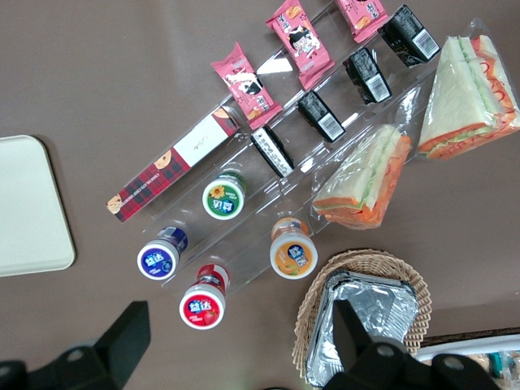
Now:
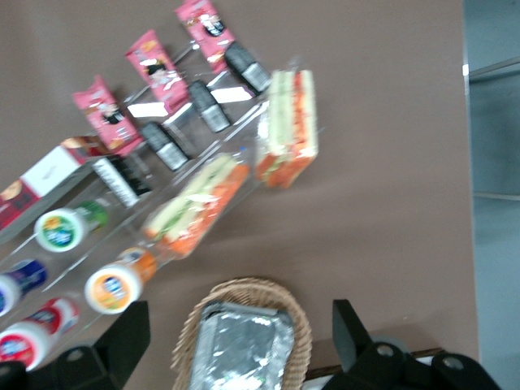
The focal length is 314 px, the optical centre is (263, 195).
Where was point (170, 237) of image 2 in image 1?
[368, 206]
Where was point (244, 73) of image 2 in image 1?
[413, 40]
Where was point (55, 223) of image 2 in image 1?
[220, 192]
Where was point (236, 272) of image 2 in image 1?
[352, 243]
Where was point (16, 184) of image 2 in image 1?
[167, 154]
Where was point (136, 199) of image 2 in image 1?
[291, 170]
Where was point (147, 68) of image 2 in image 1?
[290, 36]
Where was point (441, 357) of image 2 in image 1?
on the gripper
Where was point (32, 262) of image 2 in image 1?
[176, 229]
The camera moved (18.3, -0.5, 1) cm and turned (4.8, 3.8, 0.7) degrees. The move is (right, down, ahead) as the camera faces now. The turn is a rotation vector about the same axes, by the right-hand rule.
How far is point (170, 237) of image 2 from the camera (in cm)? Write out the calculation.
Match in image 1: (368, 206)
Lens distortion: small
Without the rotation = (368, 206) rotated by (-4.8, -3.8, -0.7) degrees = (346, 231)
Disparity in x = 346 − 170 = 176 px
Pixels from centre = 346 − 263 = 83 px
Depth = (focal length × move right − pixels from centre × move ahead) ÷ disparity = (314 × 18.3 − 83 × 1) ÷ 176 = (5746.2 − 83) ÷ 176 = 5663.2 ÷ 176 = 32.2 cm
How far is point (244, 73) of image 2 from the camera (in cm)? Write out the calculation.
Match in image 1: (413, 40)
Lens distortion: small
Without the rotation = (413, 40) rotated by (-4.8, -3.8, -0.7) degrees = (382, 74)
Disparity in x = 382 − 244 = 138 px
Pixels from centre = 382 − 263 = 119 px
Depth = (focal length × move right − pixels from centre × move ahead) ÷ disparity = (314 × 18.3 − 119 × 1) ÷ 138 = (5746.2 − 119) ÷ 138 = 5627.2 ÷ 138 = 40.8 cm
